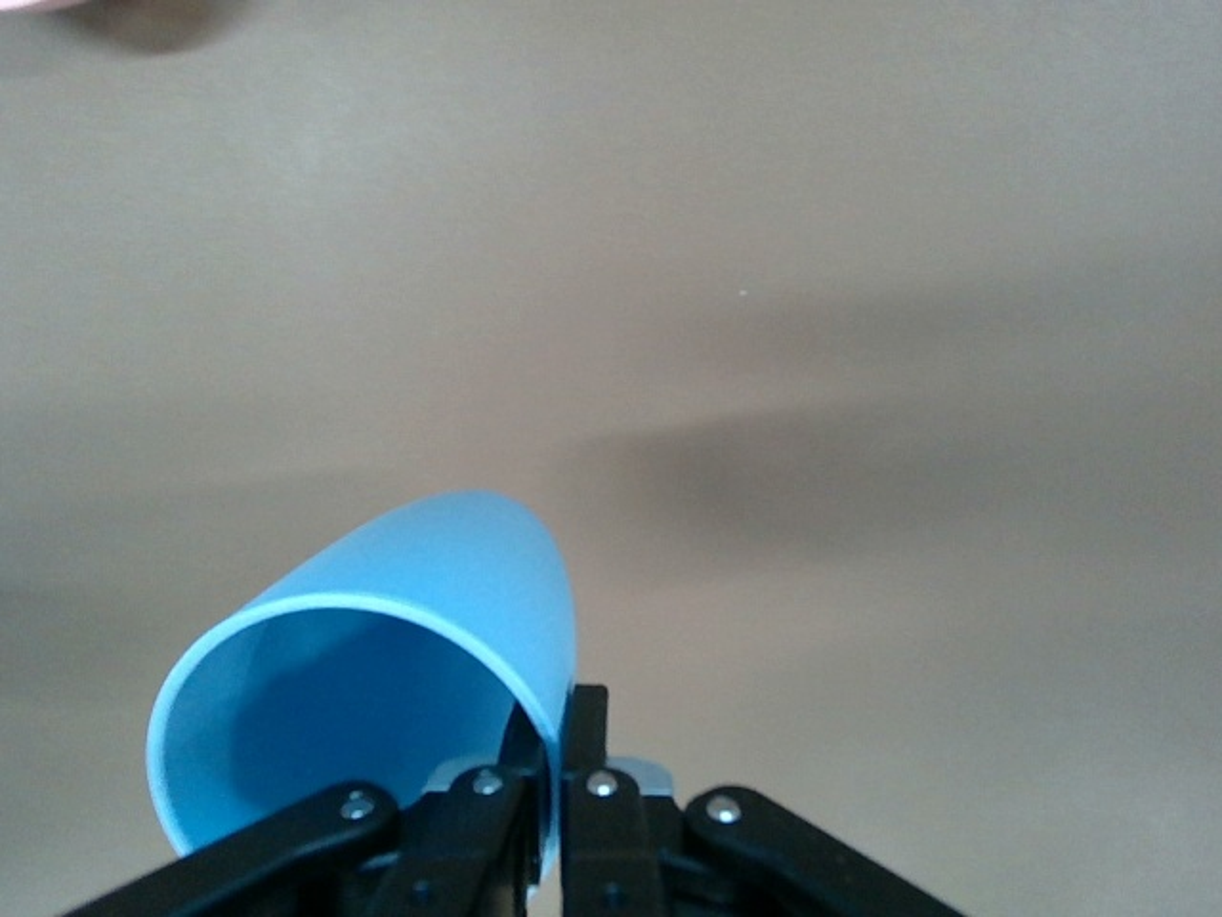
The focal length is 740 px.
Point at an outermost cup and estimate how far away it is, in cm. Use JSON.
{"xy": [379, 667], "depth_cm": 20.7}
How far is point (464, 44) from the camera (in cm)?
32.2
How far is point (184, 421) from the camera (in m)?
0.380
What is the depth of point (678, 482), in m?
0.390
